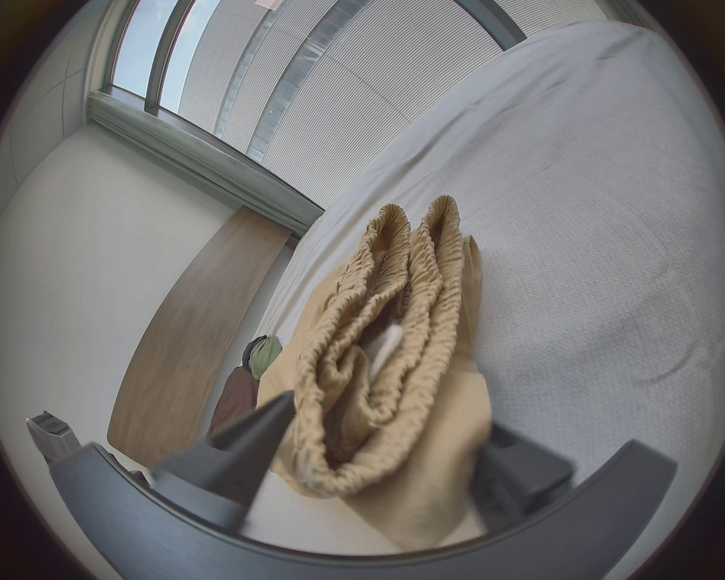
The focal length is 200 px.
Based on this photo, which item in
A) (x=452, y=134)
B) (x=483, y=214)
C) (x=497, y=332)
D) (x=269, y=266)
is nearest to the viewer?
(x=497, y=332)

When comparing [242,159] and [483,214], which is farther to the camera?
[242,159]

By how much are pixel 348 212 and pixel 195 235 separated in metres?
1.023

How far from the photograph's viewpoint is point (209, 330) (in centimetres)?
76.5

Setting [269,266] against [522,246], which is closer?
[522,246]

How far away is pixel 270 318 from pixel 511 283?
0.747m

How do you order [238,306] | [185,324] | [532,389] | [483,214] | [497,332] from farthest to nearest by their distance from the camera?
[238,306], [185,324], [483,214], [497,332], [532,389]

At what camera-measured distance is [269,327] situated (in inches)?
24.91

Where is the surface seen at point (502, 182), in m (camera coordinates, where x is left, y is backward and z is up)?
(-0.121, -0.133, 0.093)

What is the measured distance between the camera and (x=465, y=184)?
0.175 metres

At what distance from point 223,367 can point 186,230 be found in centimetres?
83.7

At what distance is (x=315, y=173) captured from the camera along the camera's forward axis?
1.032 metres

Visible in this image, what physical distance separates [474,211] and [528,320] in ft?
0.353

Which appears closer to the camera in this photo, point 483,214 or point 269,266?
point 483,214

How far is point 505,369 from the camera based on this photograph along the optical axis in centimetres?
7.8

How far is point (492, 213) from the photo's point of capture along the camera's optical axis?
0.130 metres

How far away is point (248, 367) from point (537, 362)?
0.534 metres

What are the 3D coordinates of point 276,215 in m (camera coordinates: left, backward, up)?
(0.549, -1.151, 0.485)

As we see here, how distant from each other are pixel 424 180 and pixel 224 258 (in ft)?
3.577

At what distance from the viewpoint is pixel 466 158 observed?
0.194 m

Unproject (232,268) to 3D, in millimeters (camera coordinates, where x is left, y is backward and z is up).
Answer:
(704, -946, 120)

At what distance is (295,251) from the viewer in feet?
3.847

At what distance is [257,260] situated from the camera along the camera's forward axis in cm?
105.1
